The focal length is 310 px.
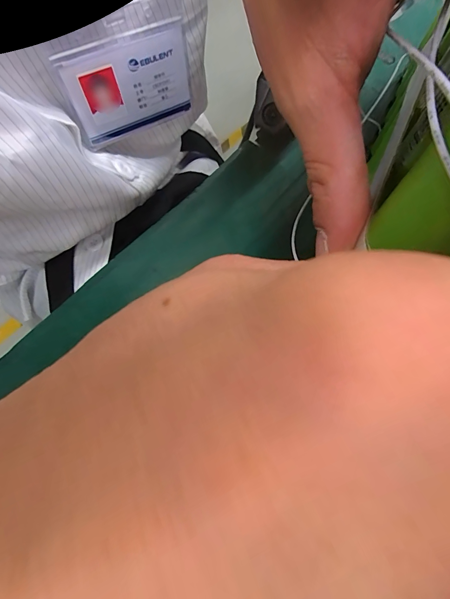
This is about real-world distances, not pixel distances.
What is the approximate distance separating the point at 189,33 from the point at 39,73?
0.112 m

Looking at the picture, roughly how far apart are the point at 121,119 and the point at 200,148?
0.173 metres

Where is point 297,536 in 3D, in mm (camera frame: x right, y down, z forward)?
(13, 41, 54)

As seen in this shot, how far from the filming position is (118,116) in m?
0.250

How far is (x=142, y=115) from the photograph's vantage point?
0.850 feet

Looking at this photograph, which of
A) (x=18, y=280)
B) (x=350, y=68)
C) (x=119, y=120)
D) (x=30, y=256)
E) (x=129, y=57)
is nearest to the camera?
(x=350, y=68)

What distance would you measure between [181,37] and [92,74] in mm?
71

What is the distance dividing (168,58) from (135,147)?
94 mm

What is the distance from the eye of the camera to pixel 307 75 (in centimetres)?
8.7

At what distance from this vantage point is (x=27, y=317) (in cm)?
38.4

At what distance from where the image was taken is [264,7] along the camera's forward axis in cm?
8.9

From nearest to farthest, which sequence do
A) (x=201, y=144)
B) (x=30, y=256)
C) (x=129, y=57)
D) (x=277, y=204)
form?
1. (x=277, y=204)
2. (x=129, y=57)
3. (x=30, y=256)
4. (x=201, y=144)

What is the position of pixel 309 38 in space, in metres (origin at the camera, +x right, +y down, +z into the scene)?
(0.022, -0.069, 0.082)

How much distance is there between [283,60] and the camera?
3.55 inches

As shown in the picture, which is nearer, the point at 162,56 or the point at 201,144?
the point at 162,56

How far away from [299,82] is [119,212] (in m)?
0.231

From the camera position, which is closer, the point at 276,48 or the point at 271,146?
the point at 276,48

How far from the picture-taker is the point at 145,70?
234 millimetres

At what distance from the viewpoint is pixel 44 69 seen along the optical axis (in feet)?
0.666

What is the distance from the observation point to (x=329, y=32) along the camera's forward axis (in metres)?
0.078

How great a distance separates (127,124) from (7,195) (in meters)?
0.120

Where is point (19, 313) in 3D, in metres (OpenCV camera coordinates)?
(-0.252, 0.017, 0.383)

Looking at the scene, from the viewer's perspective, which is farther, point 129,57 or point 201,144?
point 201,144
